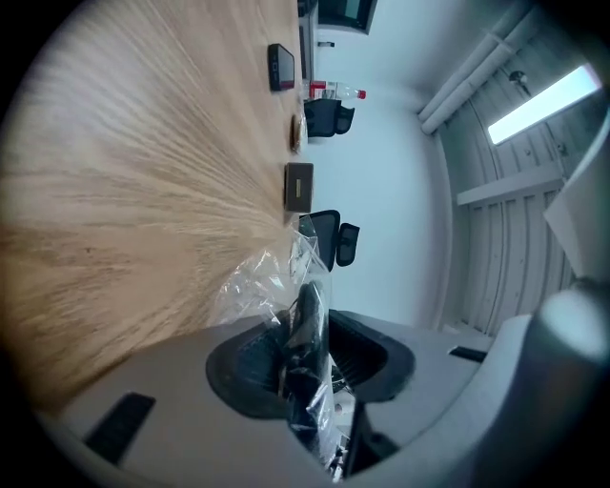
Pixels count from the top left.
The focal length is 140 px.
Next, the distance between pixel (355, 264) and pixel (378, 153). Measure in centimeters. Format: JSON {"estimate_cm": 136}
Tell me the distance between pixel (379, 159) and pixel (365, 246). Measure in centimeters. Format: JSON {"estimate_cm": 107}
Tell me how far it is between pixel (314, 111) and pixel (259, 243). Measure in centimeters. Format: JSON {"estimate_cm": 141}
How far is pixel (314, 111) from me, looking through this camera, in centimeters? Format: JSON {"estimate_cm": 102}
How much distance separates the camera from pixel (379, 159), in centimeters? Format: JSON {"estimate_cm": 150}
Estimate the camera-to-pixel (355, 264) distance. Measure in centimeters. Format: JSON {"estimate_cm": 151}
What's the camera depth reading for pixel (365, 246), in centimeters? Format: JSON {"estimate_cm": 151}
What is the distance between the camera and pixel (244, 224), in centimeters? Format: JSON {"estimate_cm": 15}
